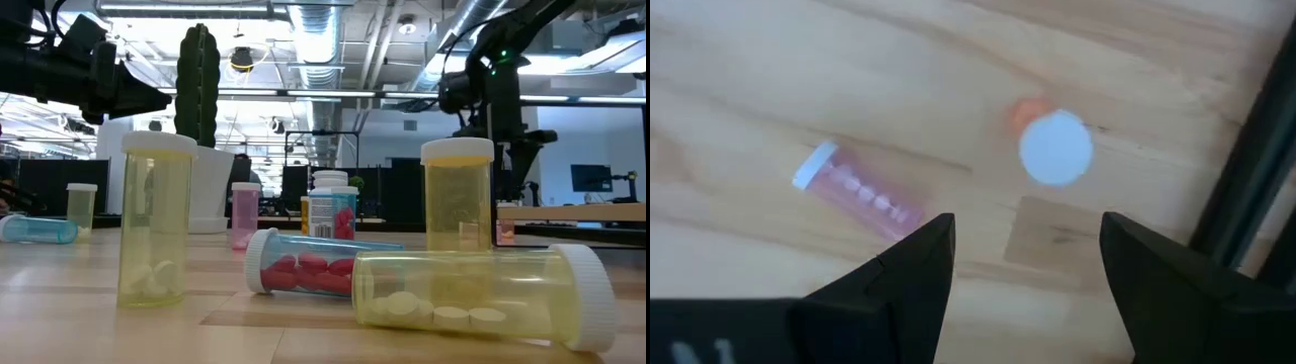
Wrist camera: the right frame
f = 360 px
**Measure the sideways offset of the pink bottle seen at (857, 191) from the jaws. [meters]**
Left by 0.086 m

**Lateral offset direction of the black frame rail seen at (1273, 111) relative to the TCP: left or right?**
Right

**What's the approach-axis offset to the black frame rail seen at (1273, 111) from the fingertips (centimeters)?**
About 8.2 cm

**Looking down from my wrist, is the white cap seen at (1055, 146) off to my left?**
No

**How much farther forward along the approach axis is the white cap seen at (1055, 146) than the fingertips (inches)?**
About 1.0 in

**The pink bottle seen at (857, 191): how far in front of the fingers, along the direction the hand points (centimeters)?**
About 8.2 cm

